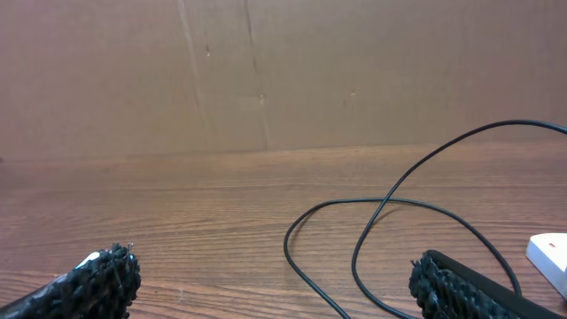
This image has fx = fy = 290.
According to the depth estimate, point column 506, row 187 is 41.9 cm from the camera.
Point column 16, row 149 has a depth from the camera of 82.2 cm.
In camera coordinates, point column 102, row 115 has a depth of 71.7 cm.
